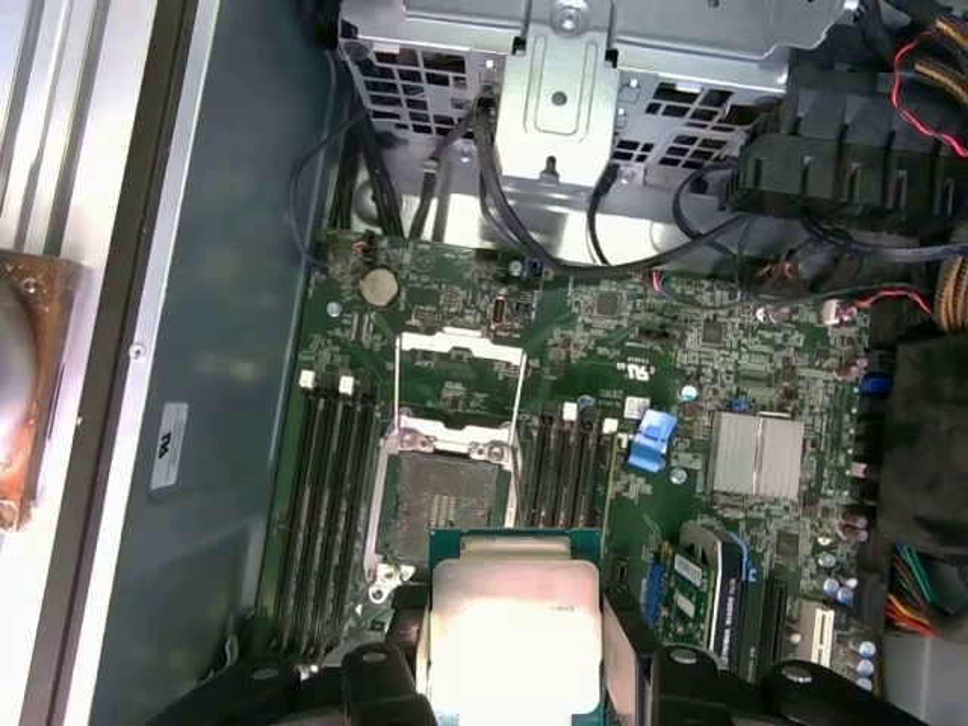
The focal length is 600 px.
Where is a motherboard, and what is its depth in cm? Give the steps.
Pixel: (475, 389)
Edges: (281, 441), (851, 474)
Size in the image = sqrt((851 - 281)^2 + (474 - 441)^2) = 571 px
Physical size ≈ 30.3 cm
Depth = focal length * physical size / size in the image = 600 * 30.3 / 571 = 31.8 cm
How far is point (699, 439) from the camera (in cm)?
31.8
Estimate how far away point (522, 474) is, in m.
0.315
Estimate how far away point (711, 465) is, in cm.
31.1
